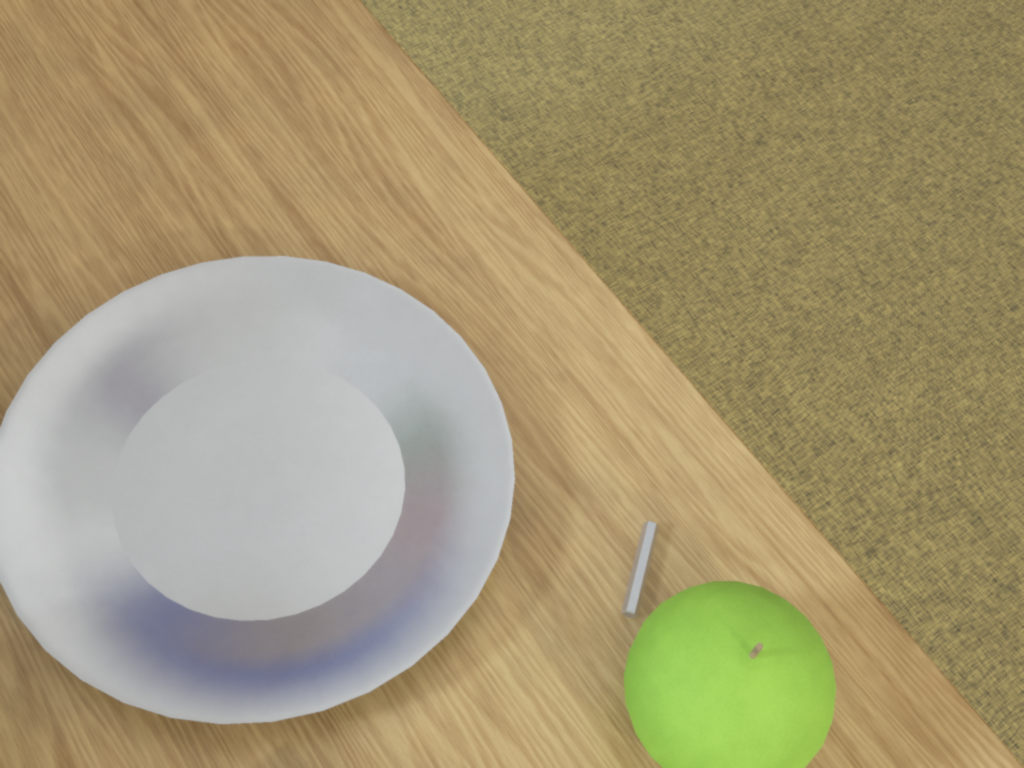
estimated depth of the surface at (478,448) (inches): 21
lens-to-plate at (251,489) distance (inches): 21
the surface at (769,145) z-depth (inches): 59
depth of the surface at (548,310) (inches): 24
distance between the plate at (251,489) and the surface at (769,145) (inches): 44
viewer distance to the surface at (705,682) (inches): 17
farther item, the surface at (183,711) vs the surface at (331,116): surface at (331,116)
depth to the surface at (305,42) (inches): 27
